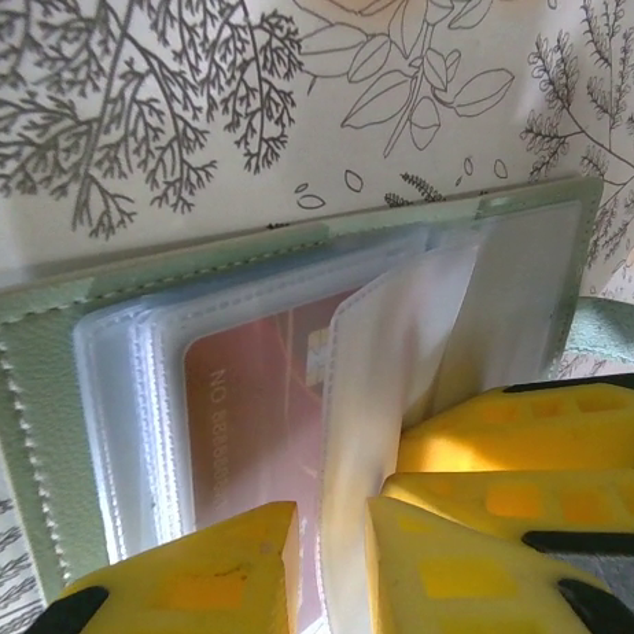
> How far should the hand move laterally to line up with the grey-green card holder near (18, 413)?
left by 2 in
